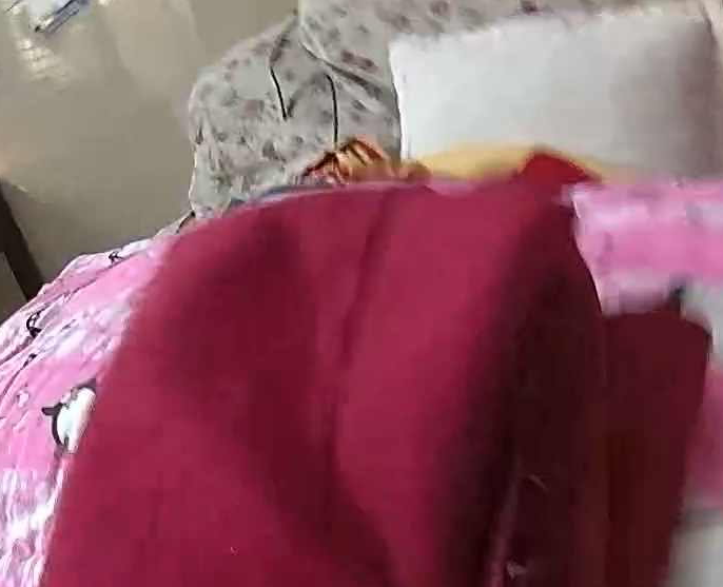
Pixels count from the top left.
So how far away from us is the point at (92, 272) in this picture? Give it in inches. 26.4 inches
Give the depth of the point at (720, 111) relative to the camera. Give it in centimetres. 62.7 centimetres
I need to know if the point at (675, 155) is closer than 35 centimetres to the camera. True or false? False
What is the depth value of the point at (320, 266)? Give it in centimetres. 21.0 centimetres
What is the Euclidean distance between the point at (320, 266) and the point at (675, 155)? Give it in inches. 21.3 inches
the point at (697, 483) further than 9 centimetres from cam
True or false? True
